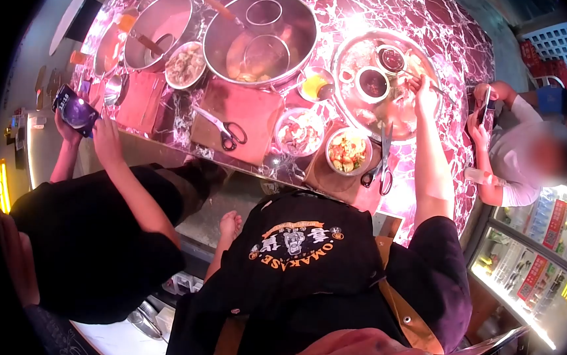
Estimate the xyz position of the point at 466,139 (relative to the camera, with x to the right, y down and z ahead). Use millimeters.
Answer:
(741, -155, 559)

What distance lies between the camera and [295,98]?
0.619 m

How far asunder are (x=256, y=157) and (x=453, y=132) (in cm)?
76.1

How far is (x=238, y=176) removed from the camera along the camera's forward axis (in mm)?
1513

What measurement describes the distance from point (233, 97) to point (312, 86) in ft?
0.833

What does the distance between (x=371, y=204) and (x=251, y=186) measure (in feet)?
3.280

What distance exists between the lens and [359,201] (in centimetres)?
64.0

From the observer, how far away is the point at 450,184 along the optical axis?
0.331m

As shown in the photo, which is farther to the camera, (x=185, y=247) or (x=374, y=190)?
(x=185, y=247)

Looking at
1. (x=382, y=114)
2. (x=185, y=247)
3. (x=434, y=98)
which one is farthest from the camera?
(x=185, y=247)

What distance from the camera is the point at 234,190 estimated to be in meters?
1.532

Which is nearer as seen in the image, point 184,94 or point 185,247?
point 184,94

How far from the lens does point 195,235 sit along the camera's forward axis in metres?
1.597

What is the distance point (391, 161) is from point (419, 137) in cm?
18.6

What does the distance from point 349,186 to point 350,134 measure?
0.180m

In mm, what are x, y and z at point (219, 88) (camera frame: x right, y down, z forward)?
(-222, -296, 613)

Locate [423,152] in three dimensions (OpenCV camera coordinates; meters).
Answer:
(0.330, -0.059, 0.393)

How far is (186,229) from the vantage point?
5.289 feet

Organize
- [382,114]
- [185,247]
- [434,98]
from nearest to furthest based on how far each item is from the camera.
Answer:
[434,98] < [382,114] < [185,247]

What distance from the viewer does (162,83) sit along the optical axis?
61.0 cm

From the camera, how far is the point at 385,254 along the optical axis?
0.245 m

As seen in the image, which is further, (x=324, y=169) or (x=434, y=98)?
(x=324, y=169)

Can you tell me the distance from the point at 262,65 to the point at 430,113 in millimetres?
603
